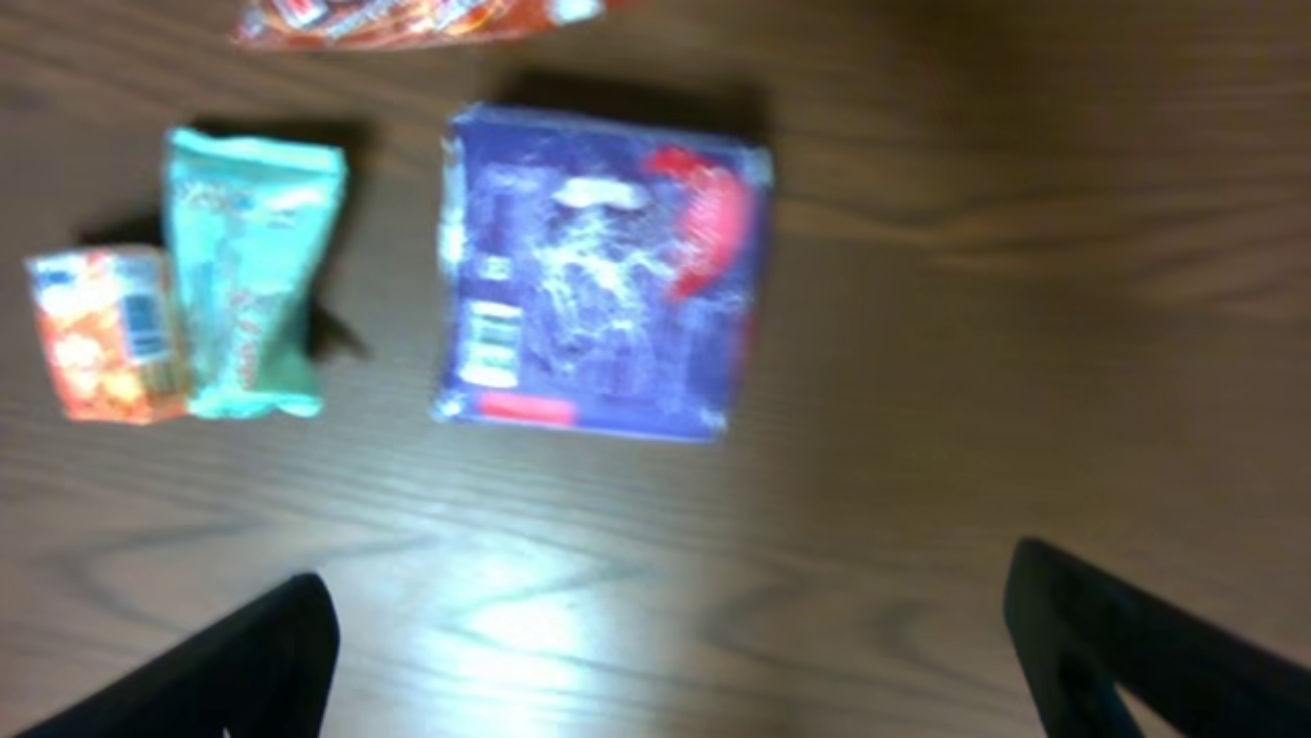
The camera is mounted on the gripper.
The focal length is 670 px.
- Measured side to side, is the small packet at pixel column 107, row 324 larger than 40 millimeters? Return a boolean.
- True
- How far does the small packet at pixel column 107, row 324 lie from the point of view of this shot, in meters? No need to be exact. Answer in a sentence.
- The small packet at pixel column 107, row 324 lies at roughly 0.27 meters from the camera.
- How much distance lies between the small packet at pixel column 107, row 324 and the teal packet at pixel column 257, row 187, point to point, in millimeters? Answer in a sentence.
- The teal packet at pixel column 257, row 187 lies at a distance from the small packet at pixel column 107, row 324 of about 85 millimeters.
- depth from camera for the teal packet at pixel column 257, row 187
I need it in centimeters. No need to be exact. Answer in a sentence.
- The teal packet at pixel column 257, row 187 lies at roughly 27 centimeters from the camera.
